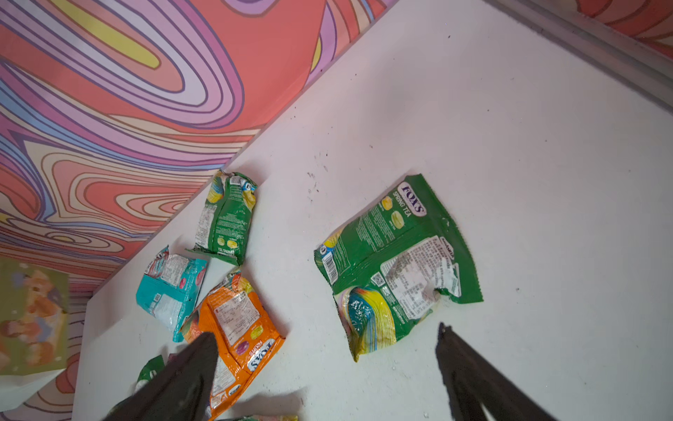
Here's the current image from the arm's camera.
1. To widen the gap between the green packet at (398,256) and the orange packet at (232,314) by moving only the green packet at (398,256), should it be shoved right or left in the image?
right
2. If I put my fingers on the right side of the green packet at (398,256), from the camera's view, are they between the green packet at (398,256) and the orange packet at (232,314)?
no
